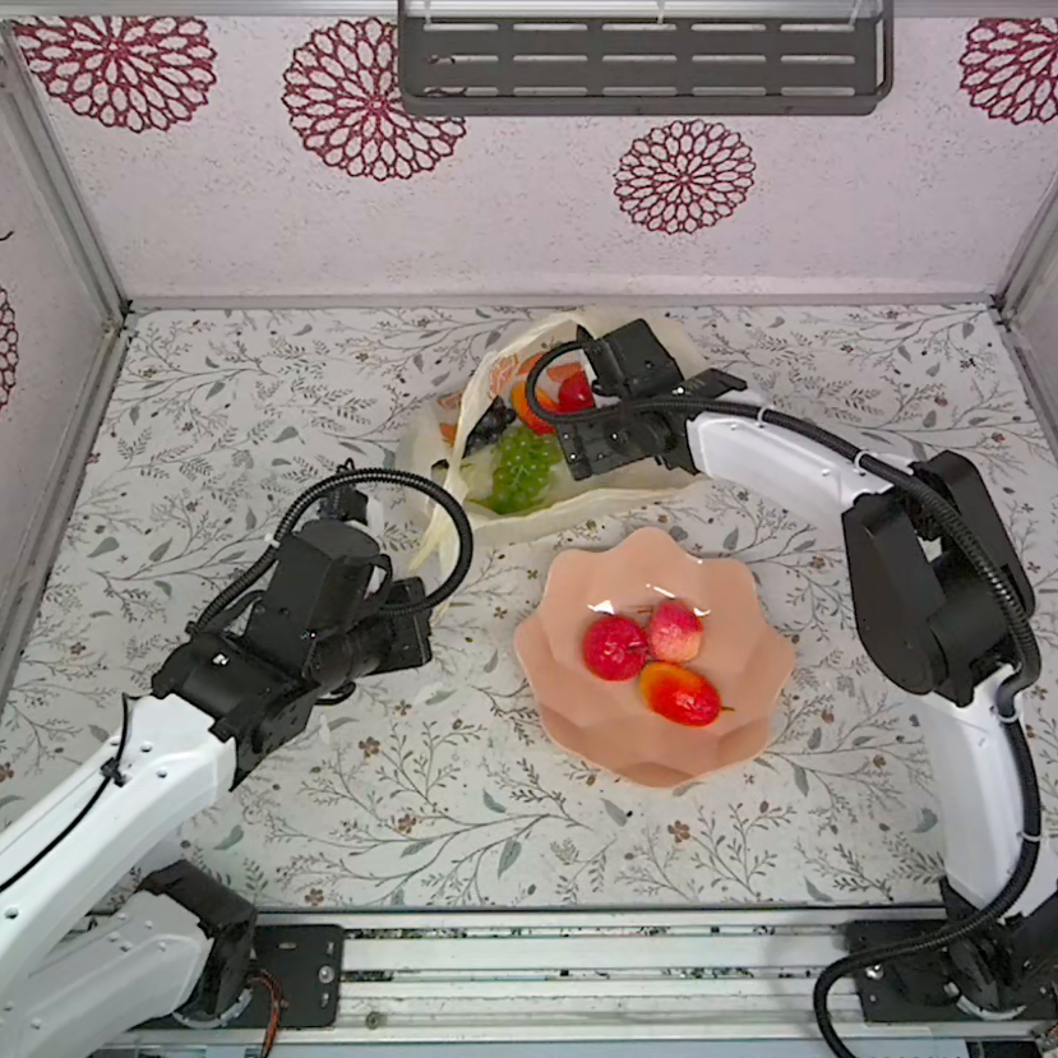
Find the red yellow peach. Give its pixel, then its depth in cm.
(678, 632), 88.5 cm
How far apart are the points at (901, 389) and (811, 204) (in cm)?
25.4
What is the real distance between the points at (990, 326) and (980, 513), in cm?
72.8
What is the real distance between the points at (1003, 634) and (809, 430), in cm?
17.7
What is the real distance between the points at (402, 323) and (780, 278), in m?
0.508
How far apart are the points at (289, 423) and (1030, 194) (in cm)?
93.7
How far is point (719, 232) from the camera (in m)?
1.212
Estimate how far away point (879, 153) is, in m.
1.124
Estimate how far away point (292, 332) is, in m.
1.207
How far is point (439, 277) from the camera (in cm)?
125.2
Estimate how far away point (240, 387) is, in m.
1.153
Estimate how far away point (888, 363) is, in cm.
117.7
